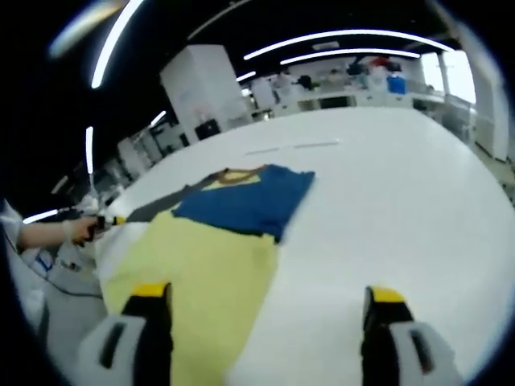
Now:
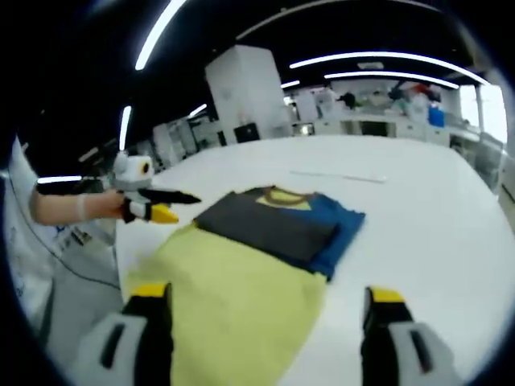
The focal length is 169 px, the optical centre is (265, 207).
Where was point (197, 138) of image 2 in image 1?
[161, 146]
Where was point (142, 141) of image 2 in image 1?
[108, 161]
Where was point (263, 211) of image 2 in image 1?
[217, 192]
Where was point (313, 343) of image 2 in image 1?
[269, 307]
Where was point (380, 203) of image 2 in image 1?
[331, 162]
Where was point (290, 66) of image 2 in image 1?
[244, 58]
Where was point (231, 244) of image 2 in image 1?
[189, 227]
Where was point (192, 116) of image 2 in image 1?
[153, 125]
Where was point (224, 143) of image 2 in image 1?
[186, 144]
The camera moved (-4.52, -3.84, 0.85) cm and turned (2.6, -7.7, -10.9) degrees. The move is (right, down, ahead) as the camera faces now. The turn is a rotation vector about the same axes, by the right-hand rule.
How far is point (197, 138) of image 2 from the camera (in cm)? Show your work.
Same point in image 1: (161, 146)
Lens distortion: too large to triangulate
Estimated depth ~ 550.0 cm
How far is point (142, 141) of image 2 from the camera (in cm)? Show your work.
Same point in image 1: (108, 161)
Lens distortion: too large to triangulate
Estimated depth ~ 419.2 cm
